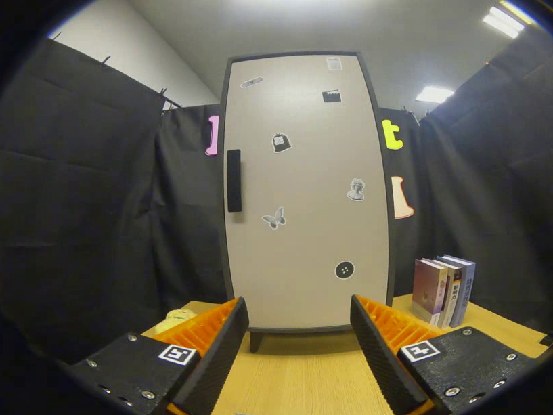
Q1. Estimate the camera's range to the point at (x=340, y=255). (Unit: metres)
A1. 0.418 m

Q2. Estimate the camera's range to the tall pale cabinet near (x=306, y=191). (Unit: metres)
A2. 0.431 m

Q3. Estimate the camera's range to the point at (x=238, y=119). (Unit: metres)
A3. 0.458 m

